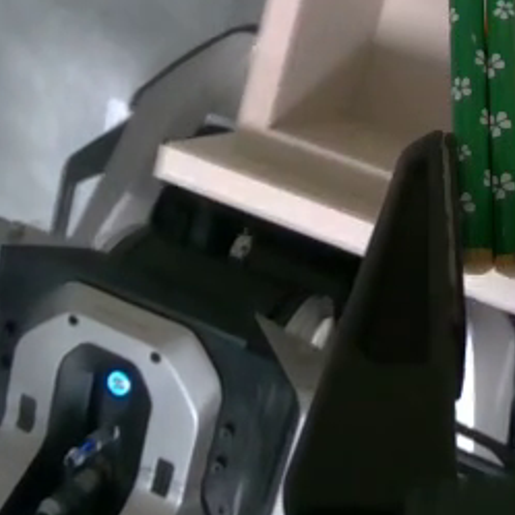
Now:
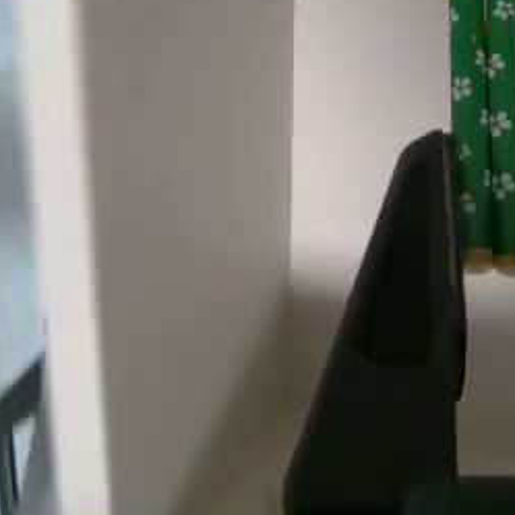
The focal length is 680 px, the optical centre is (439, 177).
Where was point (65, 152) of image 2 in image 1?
out of view
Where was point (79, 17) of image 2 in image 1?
out of view
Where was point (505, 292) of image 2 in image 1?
out of view
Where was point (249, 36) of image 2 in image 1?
out of view
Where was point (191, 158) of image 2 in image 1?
out of view
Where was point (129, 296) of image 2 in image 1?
out of view
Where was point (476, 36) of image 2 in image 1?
on the gripper
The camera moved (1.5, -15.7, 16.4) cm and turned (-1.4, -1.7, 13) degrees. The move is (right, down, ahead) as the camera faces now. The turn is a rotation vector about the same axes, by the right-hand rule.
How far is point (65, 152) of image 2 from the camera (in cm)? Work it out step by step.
In image 1: out of view, so can't triangulate
Estimated depth ≈ 17.3 cm
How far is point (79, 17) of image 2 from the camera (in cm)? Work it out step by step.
In image 1: out of view, so can't triangulate
Estimated depth ≈ 16.6 cm
